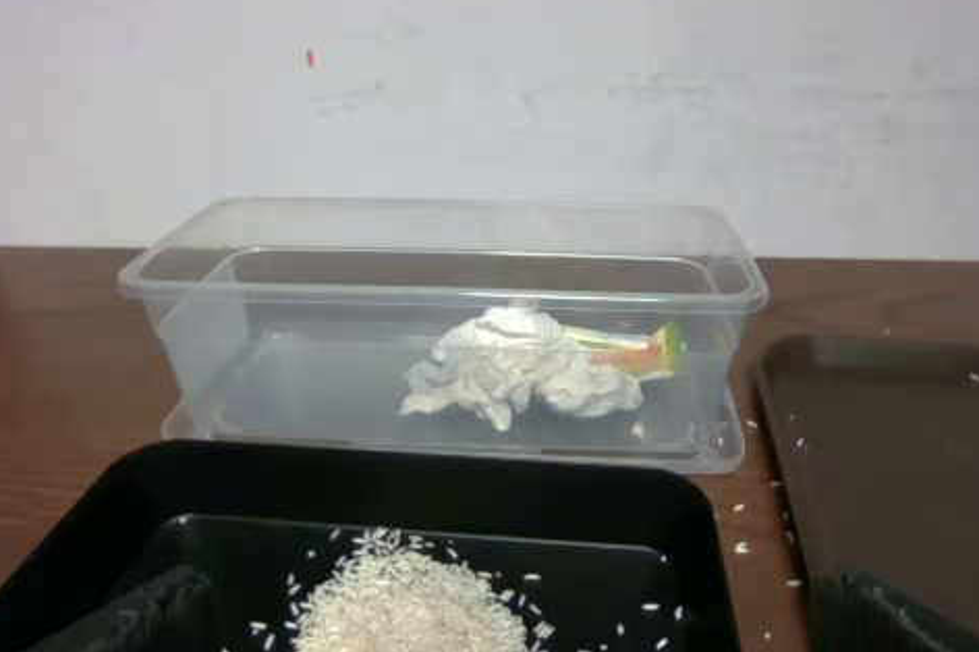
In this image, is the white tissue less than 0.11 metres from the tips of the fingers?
No.
